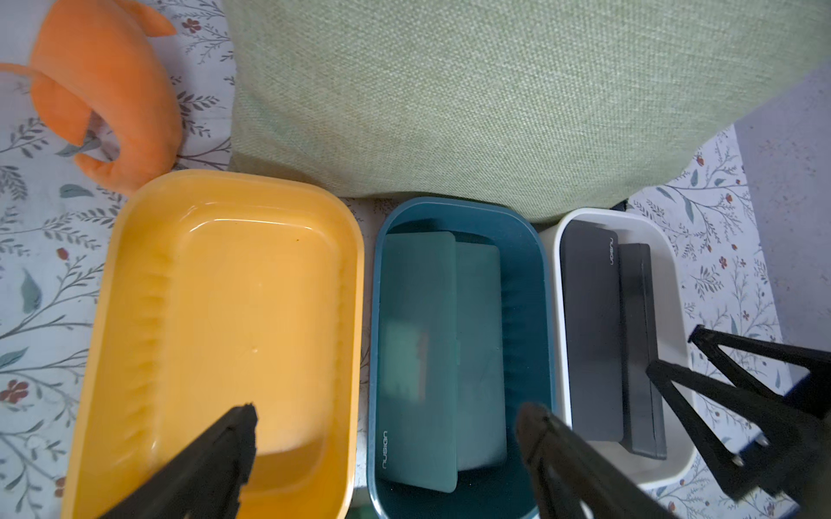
- Quick sanity check: is the orange plush toy at pixel (91, 63) closer than 22 cm to the end effector tips? Reply YES or NO.
- NO
- Measure how far the yellow tub at pixel (229, 316) is from the gripper's fingertips. In centimetres, please.
- approx. 20.6 cm
